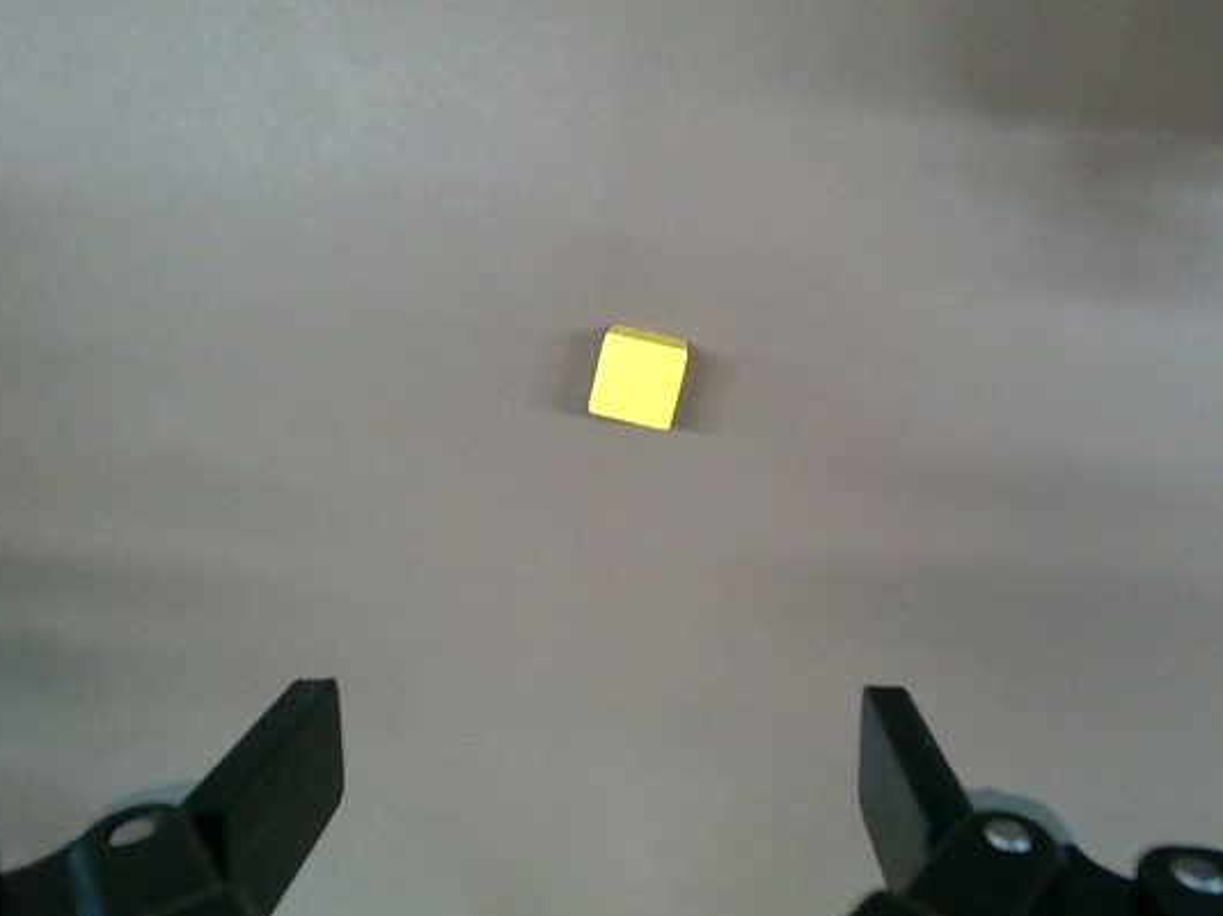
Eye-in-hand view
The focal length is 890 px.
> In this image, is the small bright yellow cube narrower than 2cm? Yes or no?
no
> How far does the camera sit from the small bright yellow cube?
The depth of the small bright yellow cube is 51.9cm.
